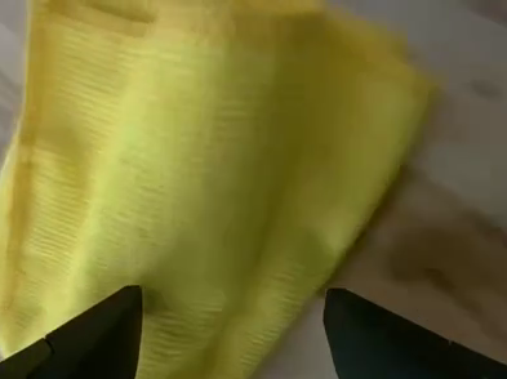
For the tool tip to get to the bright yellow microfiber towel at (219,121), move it one centimetre left, five centimetres up and zero centimetres forward.
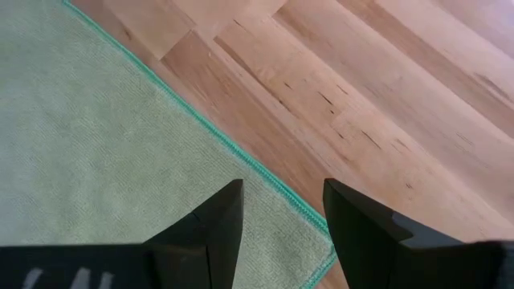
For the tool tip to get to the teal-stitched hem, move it two centimetres right, six centimetres down and seven centimetres forward.
